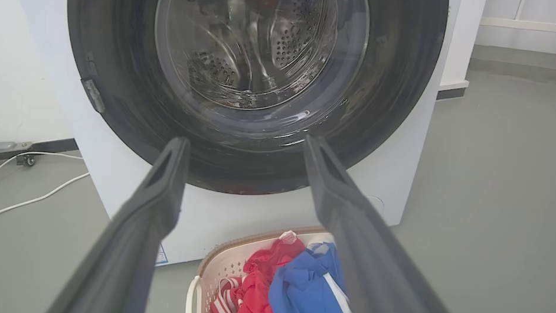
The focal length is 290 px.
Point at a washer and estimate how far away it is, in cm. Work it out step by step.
Pixel: (313, 30)
Endpoints: (56, 91), (436, 91)
Size in the image = 436 - 56 = 380 px
True size: about 60.4 cm
Distance = focal length * true size / size in the image = 290 * 60.4 / 380 = 46.1 cm
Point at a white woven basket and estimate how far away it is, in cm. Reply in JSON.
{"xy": [223, 261], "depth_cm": 51.7}
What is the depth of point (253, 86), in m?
0.49
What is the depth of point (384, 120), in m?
0.45
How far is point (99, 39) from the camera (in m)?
0.35
